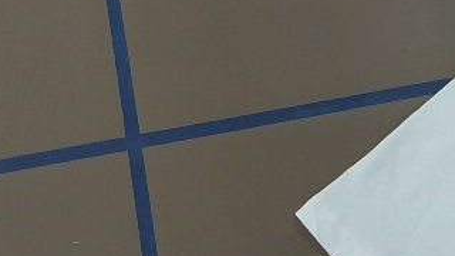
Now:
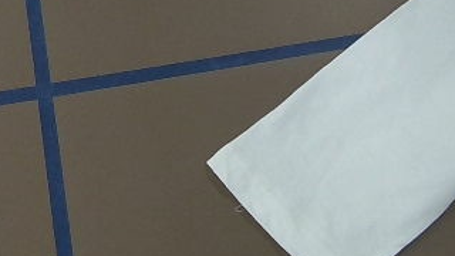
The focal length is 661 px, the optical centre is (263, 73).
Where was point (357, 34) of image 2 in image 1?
[446, 79]
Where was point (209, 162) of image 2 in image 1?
[298, 214]
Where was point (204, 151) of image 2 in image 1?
[292, 202]
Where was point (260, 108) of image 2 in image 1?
[349, 157]
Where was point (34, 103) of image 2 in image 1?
[124, 154]
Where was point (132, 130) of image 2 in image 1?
[221, 181]
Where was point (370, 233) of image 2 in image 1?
out of view
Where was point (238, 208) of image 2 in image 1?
out of view
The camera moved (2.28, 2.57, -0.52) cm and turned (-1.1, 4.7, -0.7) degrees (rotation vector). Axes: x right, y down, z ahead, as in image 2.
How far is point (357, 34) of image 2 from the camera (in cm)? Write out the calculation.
Same point in image 1: (446, 79)
Lens distortion: small
Without the rotation = (446, 79) rotated by (1.1, -4.7, 0.7) degrees = (389, 68)
Disparity in y = 68 - 34 = 34 px
Pixels from centre = 68 - 73 = -5 px
Depth = (focal length · move down - pixels from centre · move ahead) / disparity = (661 · 2.57 - (-5) · (-0.52)) / 34 = (1698.77 - 2.6) / 34 = 1696.17 / 34 = 49.9 cm
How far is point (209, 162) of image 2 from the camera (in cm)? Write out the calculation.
Same point in image 1: (298, 214)
Lens distortion: small
Without the rotation = (298, 214) rotated by (1.1, -4.7, 0.7) degrees = (242, 201)
Disparity in y = 201 - 162 = 39 px
Pixels from centre = 201 - 73 = 128 px
Depth = (focal length · move down - pixels from centre · move ahead) / disparity = (661 · 2.57 - 128 · (-0.52)) / 39 = (1698.77 - (-66.56)) / 39 = 1765.33 / 39 = 45.3 cm
